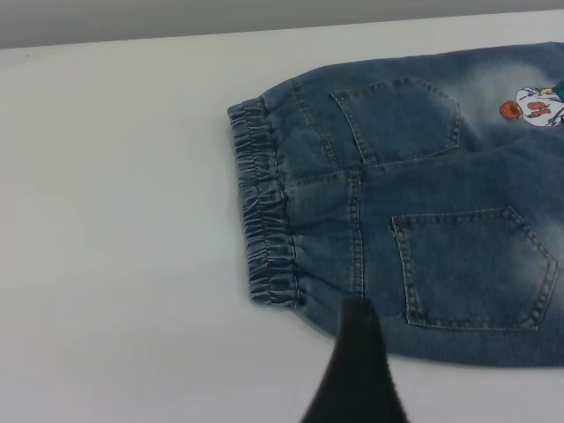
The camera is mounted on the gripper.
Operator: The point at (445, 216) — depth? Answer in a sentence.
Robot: Along the camera's viewing axis, the point at (445, 216) is 52.1 centimeters out.
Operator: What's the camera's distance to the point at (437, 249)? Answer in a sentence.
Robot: The scene depth at the point at (437, 249) is 50.2 centimeters.
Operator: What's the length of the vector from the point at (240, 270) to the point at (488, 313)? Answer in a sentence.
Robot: distance from the point at (240, 270) to the point at (488, 313) is roughly 22.2 centimeters
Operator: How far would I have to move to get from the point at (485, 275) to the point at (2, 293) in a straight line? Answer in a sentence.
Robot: The straight-line distance between the point at (485, 275) and the point at (2, 293) is 42.9 centimeters.
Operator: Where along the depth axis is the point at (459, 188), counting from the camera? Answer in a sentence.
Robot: The depth of the point at (459, 188) is 51.8 centimeters.
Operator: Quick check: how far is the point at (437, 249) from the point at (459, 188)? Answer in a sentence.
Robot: A straight line from the point at (437, 249) to the point at (459, 188) would be 6.5 centimeters long.
